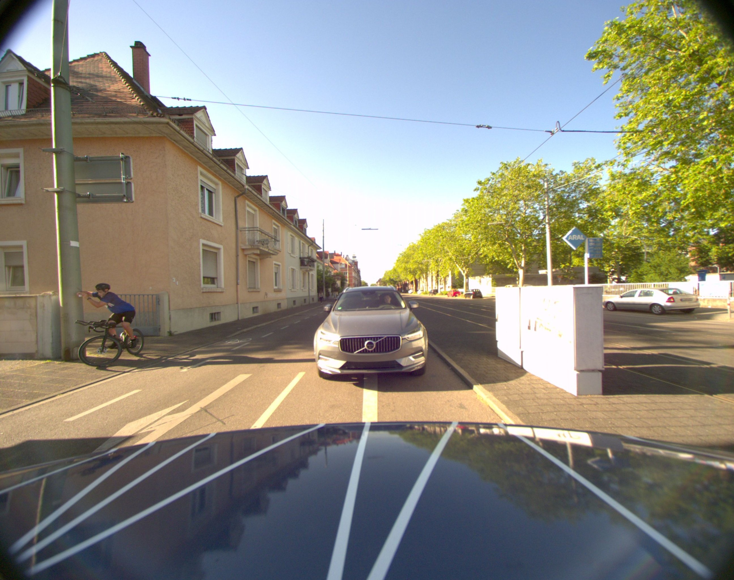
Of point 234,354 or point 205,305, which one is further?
point 205,305

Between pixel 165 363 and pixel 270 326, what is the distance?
21.6 ft

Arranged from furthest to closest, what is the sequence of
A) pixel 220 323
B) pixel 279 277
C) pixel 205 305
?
pixel 279 277
pixel 220 323
pixel 205 305

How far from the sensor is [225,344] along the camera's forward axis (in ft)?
29.6

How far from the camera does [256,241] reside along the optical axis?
16.7 m

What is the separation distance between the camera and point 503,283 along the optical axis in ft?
143

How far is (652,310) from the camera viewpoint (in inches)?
549

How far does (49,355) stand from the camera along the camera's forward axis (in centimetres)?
582

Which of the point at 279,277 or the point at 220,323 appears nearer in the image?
the point at 220,323

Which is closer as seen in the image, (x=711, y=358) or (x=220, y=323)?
(x=711, y=358)

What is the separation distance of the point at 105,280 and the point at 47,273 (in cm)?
208

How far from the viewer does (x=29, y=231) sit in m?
9.21

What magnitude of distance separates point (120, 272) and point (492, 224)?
87.9 ft

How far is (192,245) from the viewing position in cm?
1061

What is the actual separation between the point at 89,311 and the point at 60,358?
1.19 metres

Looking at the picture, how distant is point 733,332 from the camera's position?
818 cm

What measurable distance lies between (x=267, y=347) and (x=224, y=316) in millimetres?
5956

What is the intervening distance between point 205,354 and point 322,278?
1327 inches

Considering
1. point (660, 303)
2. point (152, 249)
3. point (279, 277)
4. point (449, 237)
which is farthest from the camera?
point (449, 237)

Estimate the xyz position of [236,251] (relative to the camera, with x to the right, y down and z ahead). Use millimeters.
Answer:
(-7045, -2221, 13805)

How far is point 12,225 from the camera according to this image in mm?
9202

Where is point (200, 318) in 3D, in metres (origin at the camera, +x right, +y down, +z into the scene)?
(-7.09, 1.09, 10.89)

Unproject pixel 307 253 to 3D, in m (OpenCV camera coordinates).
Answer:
(-6.97, -4.48, 29.21)
